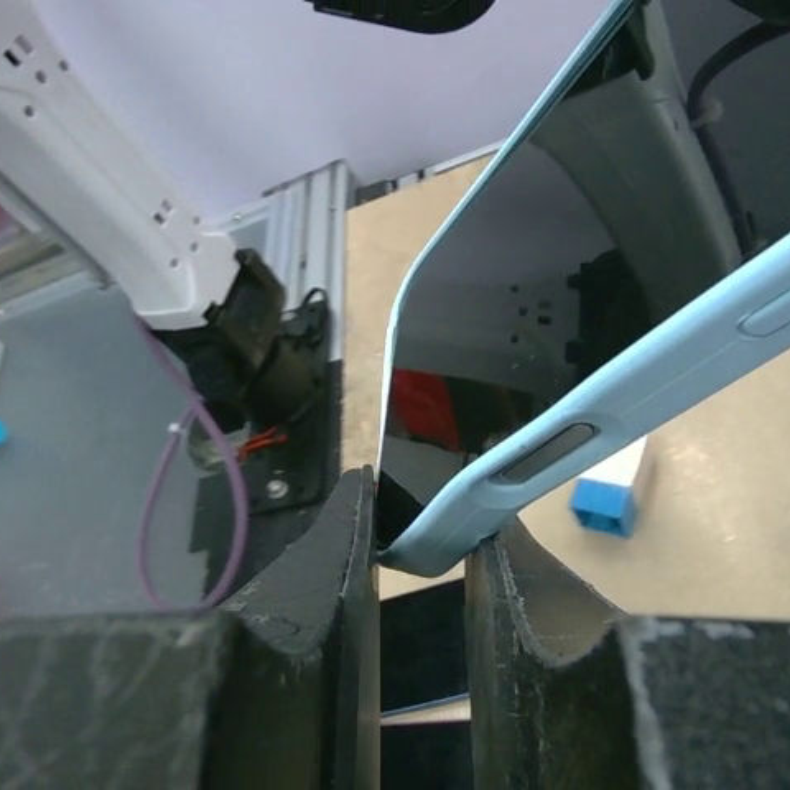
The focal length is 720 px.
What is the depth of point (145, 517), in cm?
58.2
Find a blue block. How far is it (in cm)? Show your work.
Pixel: (599, 502)
Opposite edges: (570, 499), (636, 514)
Apparent size = √((636 − 570)² + (514 − 499)²) = 68 px
Real size ≈ 3.8 cm
Depth = focal length × real size ÷ apparent size = 720 × 3.8 ÷ 68 = 40.2 cm
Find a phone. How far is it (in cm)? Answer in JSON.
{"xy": [697, 213], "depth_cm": 8.1}
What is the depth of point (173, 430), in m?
0.619
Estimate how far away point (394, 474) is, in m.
0.124
